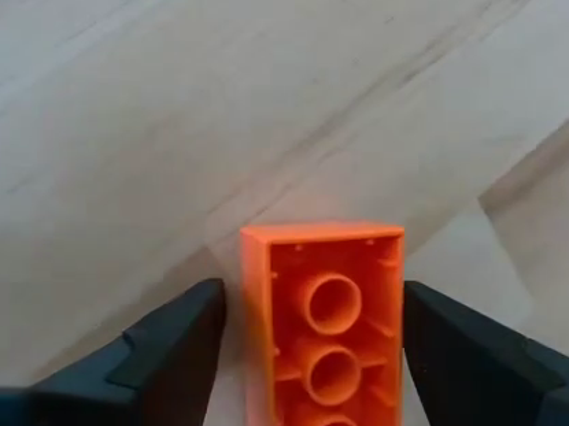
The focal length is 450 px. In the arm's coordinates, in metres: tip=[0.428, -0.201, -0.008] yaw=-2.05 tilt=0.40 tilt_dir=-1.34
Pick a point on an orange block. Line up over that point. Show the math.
Orange block: pixel (322, 278)
Where the gripper would land: (317, 303)
Offset right in the image ≈ -0.008 m
Offset up in the image ≈ 0.012 m
Image right, in the arm's axes = (cos(yaw), sin(yaw)) = (cos(-2.05), sin(-2.05)) = (-0.461, -0.887)
Image up, in the arm's axes = (-sin(yaw), cos(yaw)) = (0.887, -0.461)
Move = offset right × image right + offset up × image up = -0.008 × (-0.461, -0.887) + 0.012 × (0.887, -0.461) = (0.014, 0.002) m
Goal = tip + move = (0.428, -0.201) + (0.014, 0.002) = (0.442, -0.199) m
Distance to move = √(0.014² + 0.002²) = 0.014 m
Lined up already (within 0.02 m)? 0.014 < 0.02, so yes
